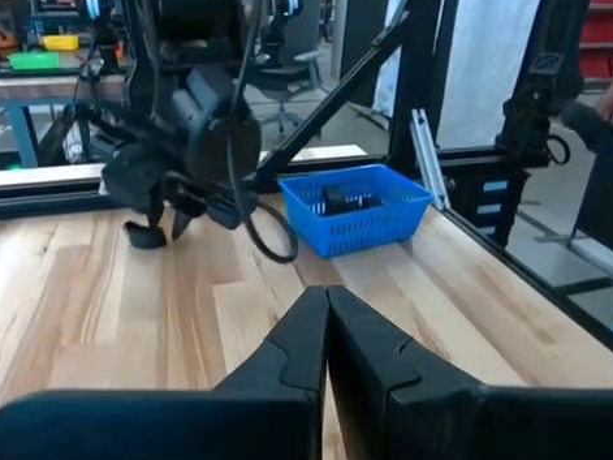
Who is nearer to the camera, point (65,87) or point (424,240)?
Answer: Point (424,240)
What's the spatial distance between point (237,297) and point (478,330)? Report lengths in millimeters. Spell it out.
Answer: Two hundred twenty-two millimetres
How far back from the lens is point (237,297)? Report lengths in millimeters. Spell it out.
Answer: Four hundred six millimetres
